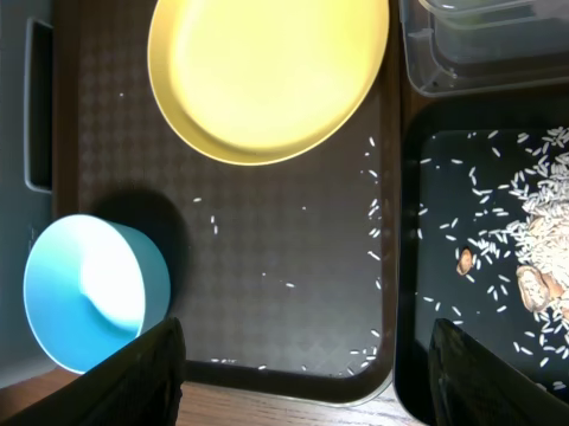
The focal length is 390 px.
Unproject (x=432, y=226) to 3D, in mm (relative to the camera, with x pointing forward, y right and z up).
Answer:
(248, 97, -9)

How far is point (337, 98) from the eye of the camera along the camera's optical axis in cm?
26.8

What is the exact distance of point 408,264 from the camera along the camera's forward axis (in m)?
0.251

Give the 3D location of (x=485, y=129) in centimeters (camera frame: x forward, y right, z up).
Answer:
(23.7, 12.8, 5.3)

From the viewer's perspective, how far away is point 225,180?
30.2cm

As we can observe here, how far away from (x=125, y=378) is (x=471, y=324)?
22.7cm

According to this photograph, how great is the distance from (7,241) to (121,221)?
0.088 m

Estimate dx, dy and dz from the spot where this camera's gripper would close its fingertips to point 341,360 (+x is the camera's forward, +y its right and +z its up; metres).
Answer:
(0.174, 0.036, -0.069)

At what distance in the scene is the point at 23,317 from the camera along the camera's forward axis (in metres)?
0.334

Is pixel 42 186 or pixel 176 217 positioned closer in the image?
pixel 176 217

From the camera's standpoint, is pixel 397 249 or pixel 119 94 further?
pixel 119 94

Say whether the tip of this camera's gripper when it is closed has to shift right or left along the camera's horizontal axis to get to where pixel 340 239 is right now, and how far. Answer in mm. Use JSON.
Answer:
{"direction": "right", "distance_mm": 36}

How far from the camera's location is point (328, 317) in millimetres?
272

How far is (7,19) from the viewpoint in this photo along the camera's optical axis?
1.056 ft

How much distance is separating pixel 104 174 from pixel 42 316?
126 mm

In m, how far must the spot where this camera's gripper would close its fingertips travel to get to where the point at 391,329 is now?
0.179

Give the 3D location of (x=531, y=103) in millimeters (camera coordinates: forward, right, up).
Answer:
(225, 150, 67)

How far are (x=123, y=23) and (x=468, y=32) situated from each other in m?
0.280

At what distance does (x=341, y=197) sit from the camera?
10.60 inches

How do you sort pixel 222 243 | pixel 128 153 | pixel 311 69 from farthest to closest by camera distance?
pixel 128 153, pixel 222 243, pixel 311 69

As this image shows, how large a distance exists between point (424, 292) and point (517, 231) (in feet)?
0.225

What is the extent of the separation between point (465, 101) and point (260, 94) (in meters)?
0.144

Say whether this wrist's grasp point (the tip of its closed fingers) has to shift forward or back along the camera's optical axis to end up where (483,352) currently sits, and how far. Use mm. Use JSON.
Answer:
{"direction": "back", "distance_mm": 20}

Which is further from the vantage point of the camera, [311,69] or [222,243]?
[222,243]

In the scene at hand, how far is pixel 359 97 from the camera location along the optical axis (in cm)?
25.3

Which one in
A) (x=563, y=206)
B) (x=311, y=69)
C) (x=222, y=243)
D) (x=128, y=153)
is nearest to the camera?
(x=563, y=206)

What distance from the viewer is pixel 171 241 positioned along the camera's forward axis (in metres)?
0.320
